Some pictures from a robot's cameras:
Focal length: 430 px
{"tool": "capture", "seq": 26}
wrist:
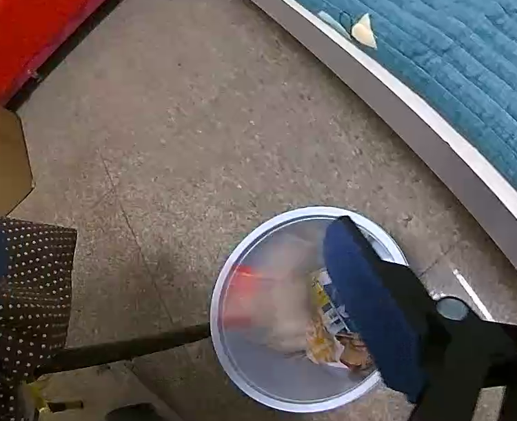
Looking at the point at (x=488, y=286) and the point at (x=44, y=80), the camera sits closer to the point at (x=488, y=286).
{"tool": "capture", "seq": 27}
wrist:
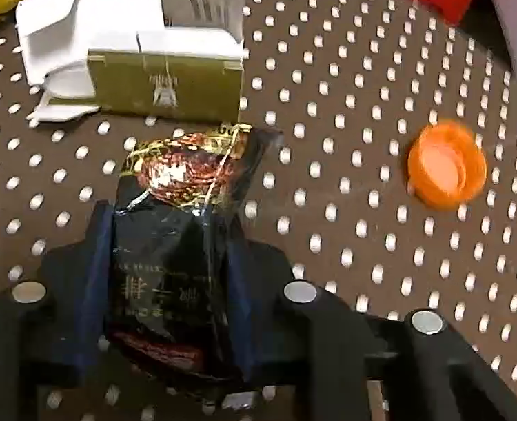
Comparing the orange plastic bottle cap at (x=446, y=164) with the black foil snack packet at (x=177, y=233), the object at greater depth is the orange plastic bottle cap.
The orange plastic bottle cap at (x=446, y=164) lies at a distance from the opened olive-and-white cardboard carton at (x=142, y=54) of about 11.0 cm.
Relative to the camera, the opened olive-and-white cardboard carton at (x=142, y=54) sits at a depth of 11.5 cm.
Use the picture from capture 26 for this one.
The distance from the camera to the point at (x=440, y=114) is 32.6 cm.
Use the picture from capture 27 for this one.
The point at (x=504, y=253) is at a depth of 14.2 cm.
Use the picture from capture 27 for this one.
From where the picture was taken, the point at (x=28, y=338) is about 6.6 cm away.
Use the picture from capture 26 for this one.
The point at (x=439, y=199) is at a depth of 69.9 cm.
